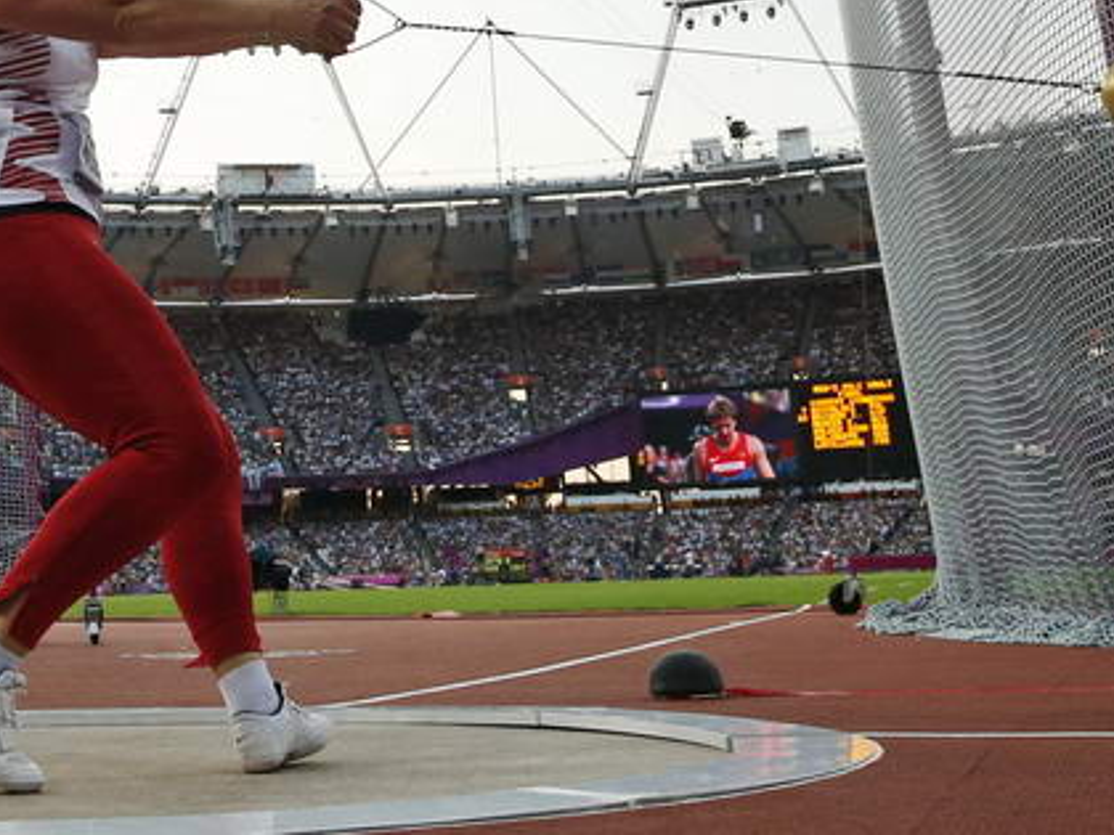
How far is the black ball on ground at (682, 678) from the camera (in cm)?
485.9
